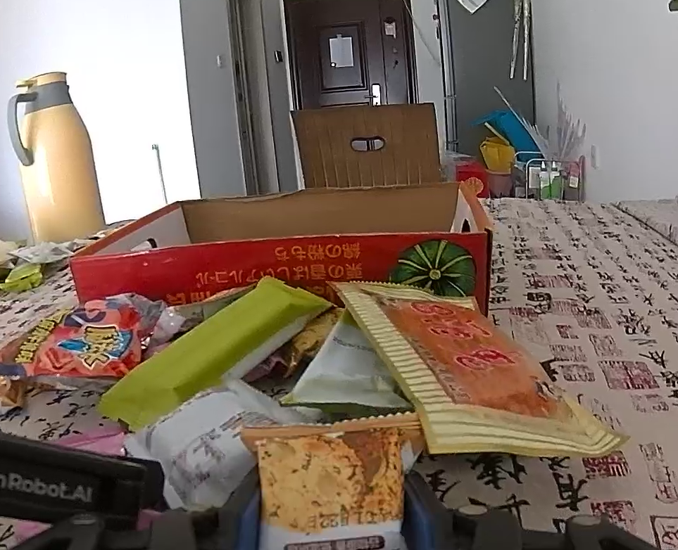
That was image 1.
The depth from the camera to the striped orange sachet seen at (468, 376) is 196 millimetres.
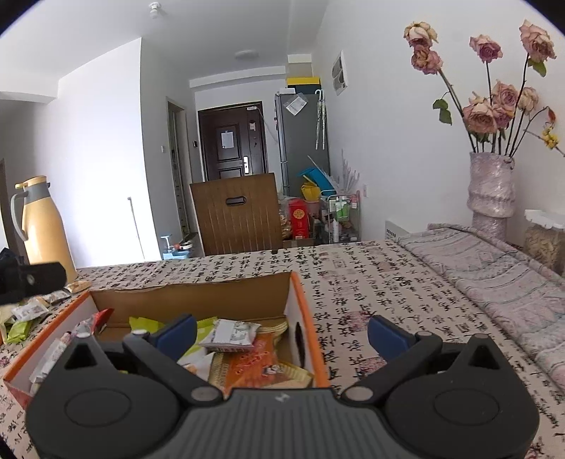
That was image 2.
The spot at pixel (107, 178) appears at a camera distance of 2304 millimetres.
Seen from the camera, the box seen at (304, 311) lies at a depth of 246 millimetres.
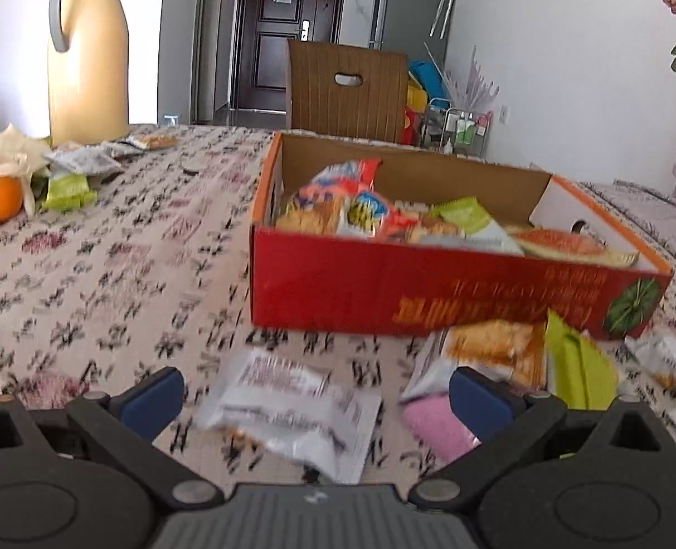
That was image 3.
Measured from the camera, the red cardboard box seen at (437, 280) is 235 millimetres away.
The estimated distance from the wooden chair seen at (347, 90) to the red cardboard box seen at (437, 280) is 1065 millimetres.
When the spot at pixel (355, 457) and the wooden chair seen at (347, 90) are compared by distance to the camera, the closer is the spot at pixel (355, 457).
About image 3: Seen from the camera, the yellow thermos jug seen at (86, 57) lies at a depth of 463 millimetres.
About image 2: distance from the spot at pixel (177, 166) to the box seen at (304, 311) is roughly 3745 millimetres
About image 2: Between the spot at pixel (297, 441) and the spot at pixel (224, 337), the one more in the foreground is the spot at pixel (297, 441).
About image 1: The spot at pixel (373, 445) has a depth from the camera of 129 millimetres.
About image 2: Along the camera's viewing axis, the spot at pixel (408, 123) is 1009 millimetres out.
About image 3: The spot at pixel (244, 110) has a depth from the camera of 4192 millimetres.
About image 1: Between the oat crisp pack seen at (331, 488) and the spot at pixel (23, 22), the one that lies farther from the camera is the spot at pixel (23, 22).
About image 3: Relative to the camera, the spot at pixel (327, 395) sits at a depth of 190 millimetres.
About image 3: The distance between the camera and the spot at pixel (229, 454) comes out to 172 millimetres.
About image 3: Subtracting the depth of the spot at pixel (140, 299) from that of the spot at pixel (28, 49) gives 1762 millimetres.
